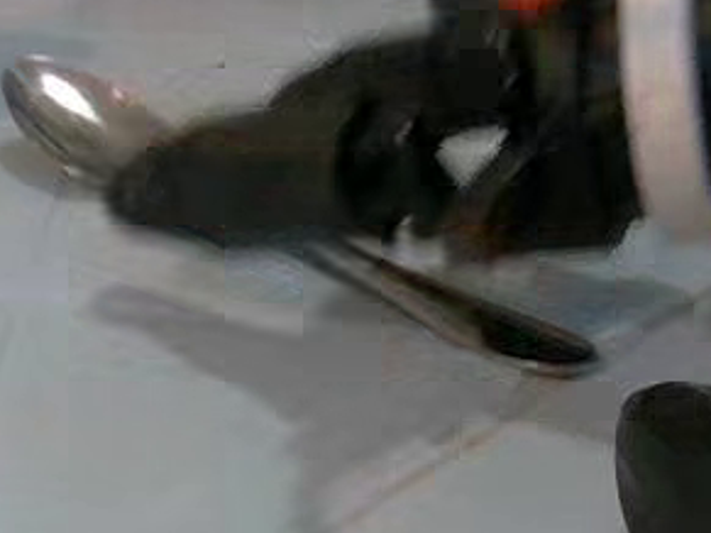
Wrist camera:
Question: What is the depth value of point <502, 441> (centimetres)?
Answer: I'd say 17.9 centimetres.

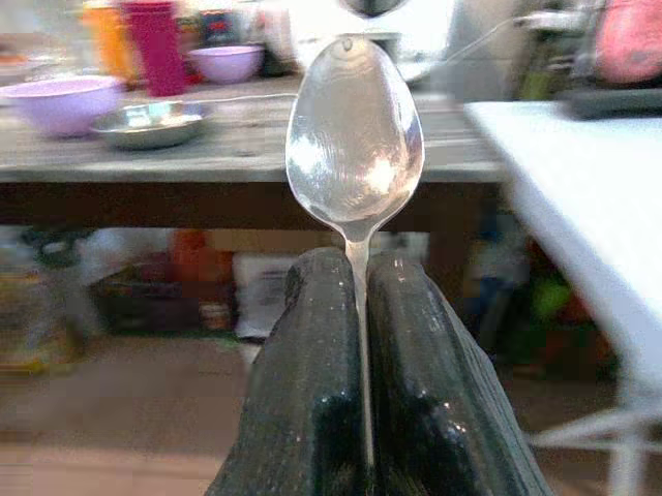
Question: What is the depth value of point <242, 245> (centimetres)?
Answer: I'd say 105.0 centimetres.

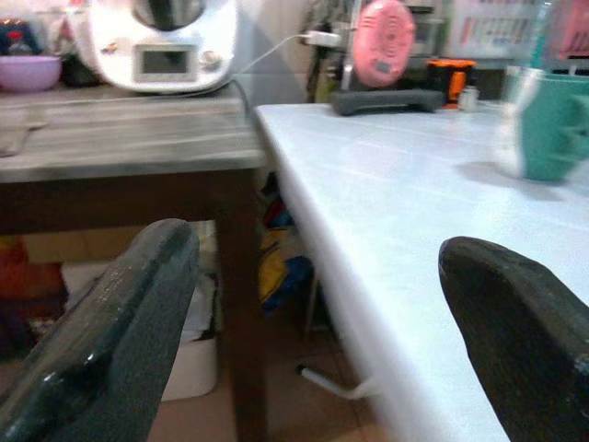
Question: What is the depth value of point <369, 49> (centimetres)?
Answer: I'd say 65.8 centimetres.

